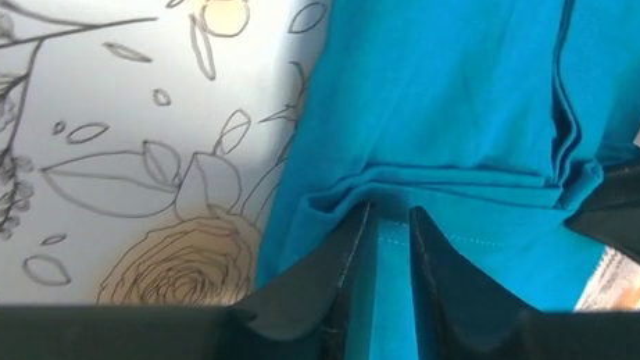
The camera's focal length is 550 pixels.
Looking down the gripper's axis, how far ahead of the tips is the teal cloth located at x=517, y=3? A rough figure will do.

Approximately 5 centimeters.

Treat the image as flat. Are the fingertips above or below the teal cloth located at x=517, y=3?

The fingertips appear below the teal cloth located at x=517, y=3 in the image.

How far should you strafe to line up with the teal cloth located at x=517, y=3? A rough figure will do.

Approximately 4 centimeters right.

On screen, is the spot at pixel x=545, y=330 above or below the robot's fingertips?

The spot at pixel x=545, y=330 appears below the robot's fingertips in the 2D image.

